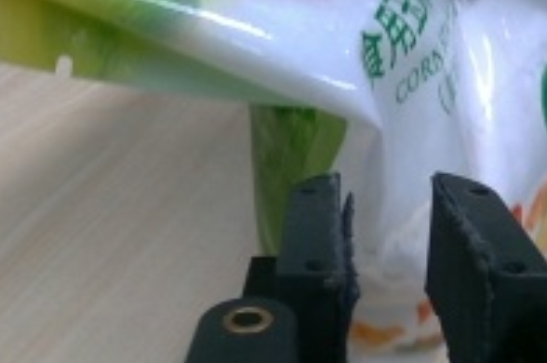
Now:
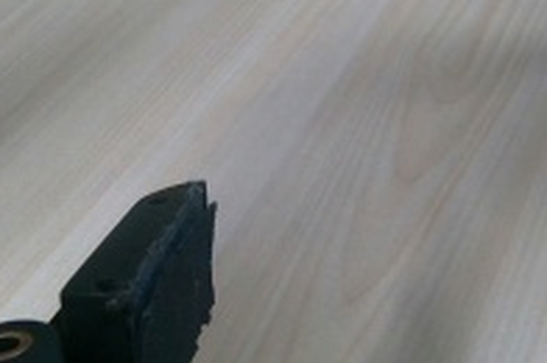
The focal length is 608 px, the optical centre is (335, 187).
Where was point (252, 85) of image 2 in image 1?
hidden
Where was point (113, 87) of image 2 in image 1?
[193, 256]
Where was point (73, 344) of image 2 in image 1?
on the gripper
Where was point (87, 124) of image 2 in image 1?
[168, 299]
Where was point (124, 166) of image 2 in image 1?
hidden
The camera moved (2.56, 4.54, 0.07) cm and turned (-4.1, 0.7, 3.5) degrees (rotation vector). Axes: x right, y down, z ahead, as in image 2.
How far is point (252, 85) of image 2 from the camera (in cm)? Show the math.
Same point in image 1: hidden, so can't triangulate
Estimated depth ≈ 20.8 cm
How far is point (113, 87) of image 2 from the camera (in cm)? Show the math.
Same point in image 1: (193, 256)
Lens distortion: small
Corrected for the turn = (193, 256) rotated by (4.1, -0.7, -3.5) degrees = (189, 221)
Shift in y = 221 - 87 = 134 px
Pixels from centre = 221 - 187 = 34 px
Depth = (focal length × move down - pixels from centre × move ahead) / shift = (608 × 4.54 - 34 × 0.07) / 134 = (2760.32 - 2.38) / 134 = 2757.94 / 134 = 20.6 cm
